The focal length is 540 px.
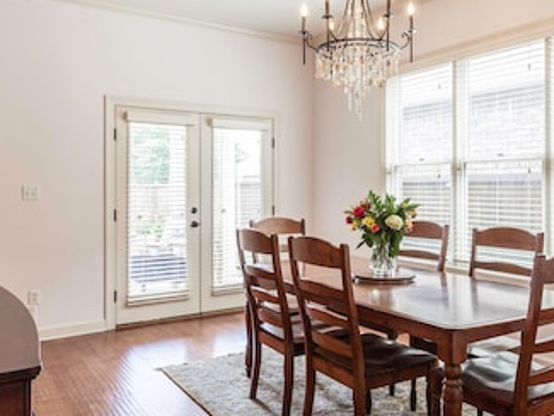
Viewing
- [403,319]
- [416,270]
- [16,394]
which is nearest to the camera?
[16,394]

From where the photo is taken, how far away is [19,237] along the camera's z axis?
4368mm

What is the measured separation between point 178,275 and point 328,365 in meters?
2.86

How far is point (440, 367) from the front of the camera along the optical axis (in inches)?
94.4

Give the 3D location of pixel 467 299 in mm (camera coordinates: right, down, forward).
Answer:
(839, 397, 2283)

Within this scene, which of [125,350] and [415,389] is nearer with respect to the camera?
[415,389]

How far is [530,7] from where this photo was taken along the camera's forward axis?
341 cm

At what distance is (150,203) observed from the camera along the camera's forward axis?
4.89 metres

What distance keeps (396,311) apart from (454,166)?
2279 millimetres

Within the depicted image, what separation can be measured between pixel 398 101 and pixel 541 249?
2.49m

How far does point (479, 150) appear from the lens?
3847mm

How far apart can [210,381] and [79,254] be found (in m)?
1.82

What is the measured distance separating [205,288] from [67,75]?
222 cm

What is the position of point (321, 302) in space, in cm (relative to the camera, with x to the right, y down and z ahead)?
(20, 41, 234)

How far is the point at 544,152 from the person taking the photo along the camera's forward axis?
3.35 metres

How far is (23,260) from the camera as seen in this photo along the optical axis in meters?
4.38

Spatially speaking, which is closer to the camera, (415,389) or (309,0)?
(415,389)

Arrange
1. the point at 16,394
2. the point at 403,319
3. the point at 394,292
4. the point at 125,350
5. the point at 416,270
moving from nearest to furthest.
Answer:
the point at 16,394, the point at 403,319, the point at 394,292, the point at 416,270, the point at 125,350

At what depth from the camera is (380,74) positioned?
116 inches

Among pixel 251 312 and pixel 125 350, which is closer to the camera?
pixel 251 312

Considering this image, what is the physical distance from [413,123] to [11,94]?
10.5 feet

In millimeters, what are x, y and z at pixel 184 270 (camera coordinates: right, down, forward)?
(-829, 571, 5079)

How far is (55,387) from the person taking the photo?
11.3 ft
